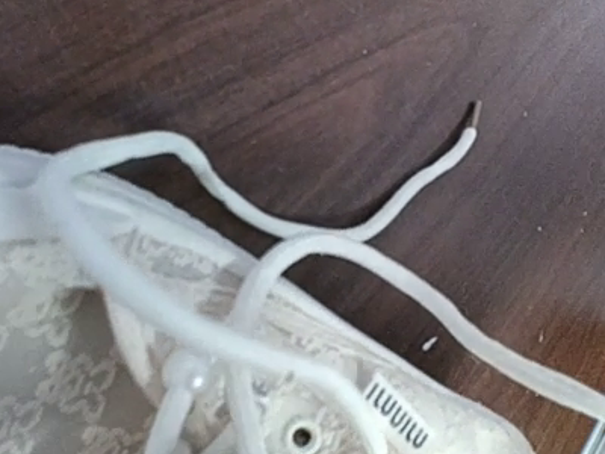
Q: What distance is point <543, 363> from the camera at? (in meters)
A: 0.254
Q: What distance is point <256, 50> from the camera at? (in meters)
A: 0.158
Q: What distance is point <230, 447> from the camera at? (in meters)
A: 0.088
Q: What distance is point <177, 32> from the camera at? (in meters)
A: 0.142
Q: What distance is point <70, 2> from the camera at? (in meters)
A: 0.124
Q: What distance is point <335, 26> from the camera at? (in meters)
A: 0.177
